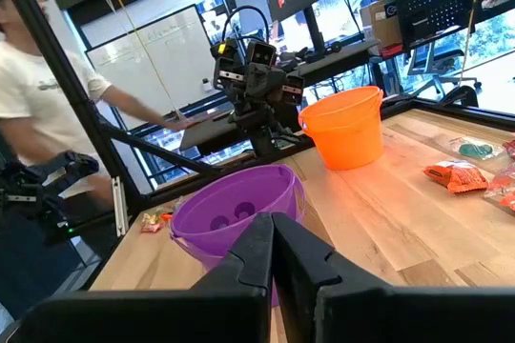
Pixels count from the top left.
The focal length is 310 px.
Prompt: Pulling the orange bucket at (340, 124) toward the side edge of the photo it's closest to: left or right?
Response: right

Prompt: The orange-wrapped candy at (455, 174) never gets reached by a sideways scan starting at the image centre if the scan goes which way, left or right?
Response: left

